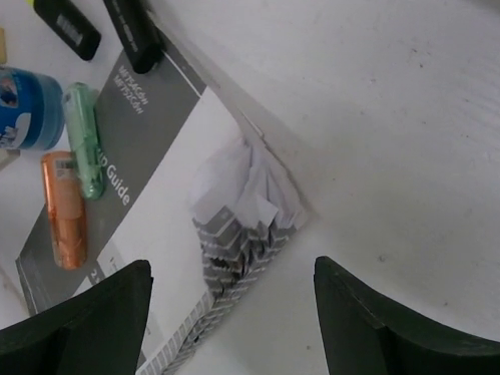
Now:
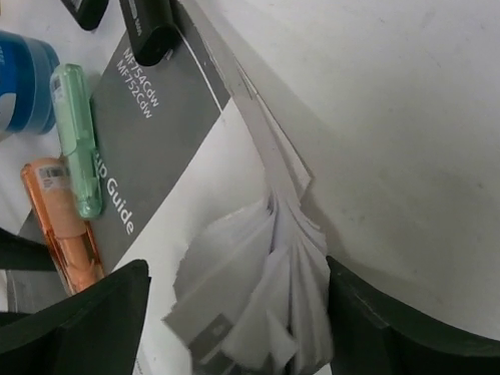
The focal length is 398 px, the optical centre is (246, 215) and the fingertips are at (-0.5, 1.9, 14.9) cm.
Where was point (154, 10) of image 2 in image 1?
[145, 34]
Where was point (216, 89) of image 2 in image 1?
[195, 83]
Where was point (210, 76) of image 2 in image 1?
[189, 75]
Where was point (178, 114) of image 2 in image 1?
[164, 105]
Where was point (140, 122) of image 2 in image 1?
[134, 118]
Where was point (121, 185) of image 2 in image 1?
[119, 169]
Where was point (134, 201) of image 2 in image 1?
[131, 178]
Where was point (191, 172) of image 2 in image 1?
[177, 144]
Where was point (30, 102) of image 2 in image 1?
[41, 120]
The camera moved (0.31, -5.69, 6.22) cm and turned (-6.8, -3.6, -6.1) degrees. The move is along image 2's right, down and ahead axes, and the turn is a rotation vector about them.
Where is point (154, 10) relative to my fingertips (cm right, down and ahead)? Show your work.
Match in image 1: (145, 34)
Lens distortion: small
Without the rotation = (145, 34) rotated by (6.8, 3.6, 6.1) degrees = (189, -33)
Disparity in y = -33 - 10 = -43 px
Pixels from centre = -33 - 215 = -248 px
Depth = (focal length × move down - pixels from centre × move ahead) / disparity = (398 × (-5.69) - (-248) × 6.22) / (-43) = (-2264.62 - (-1542.56)) / (-43) = -722.06 / (-43) = 16.8 cm
Right of the camera = (x - centre x) × depth / focal length = (154 - 246) × 16.8 / 398 = -3.9 cm
Down from the camera = (y - centre y) × depth / focal length = (10 - 215) × 16.8 / 398 = -8.7 cm
Offset = (right, down, depth) - fingertips = (-3.9, -8.7, 16.8) - (-0.5, 1.9, 14.9) = (-3.4, -10.6, 1.9) cm
Between the fingers? no
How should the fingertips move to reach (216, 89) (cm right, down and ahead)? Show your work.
Match in image 1: (195, 83)
Lens distortion: small
Without the rotation = (195, 83) rotated by (6.8, 3.6, 6.1) degrees = (236, 25)
Disparity in y = 25 - 89 = -64 px
Pixels from centre = 25 - 215 = -190 px
Depth = (focal length × move down - pixels from centre × move ahead) / disparity = (398 × (-5.69) - (-190) × 6.22) / (-64) = (-2264.62 - (-1181.8)) / (-64) = -1082.82 / (-64) = 16.9 cm
Right of the camera = (x - centre x) × depth / focal length = (216 - 246) × 16.9 / 398 = -1.3 cm
Down from the camera = (y - centre y) × depth / focal length = (89 - 215) × 16.9 / 398 = -5.4 cm
Offset = (right, down, depth) - fingertips = (-1.3, -5.4, 16.9) - (-0.5, 1.9, 14.9) = (-0.8, -7.3, 2.0) cm
Between the fingers? no
